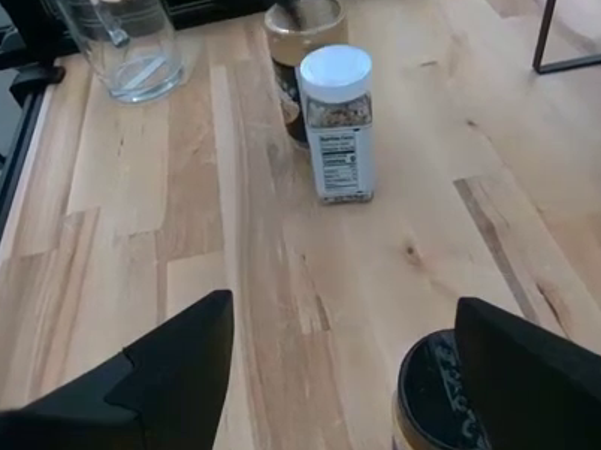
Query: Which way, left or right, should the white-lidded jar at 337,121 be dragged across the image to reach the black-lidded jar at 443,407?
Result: right
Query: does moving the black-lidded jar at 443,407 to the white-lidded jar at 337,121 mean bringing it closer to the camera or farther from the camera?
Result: farther
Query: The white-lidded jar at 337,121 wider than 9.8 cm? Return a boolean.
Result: false
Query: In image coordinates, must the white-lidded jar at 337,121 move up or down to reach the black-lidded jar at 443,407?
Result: down
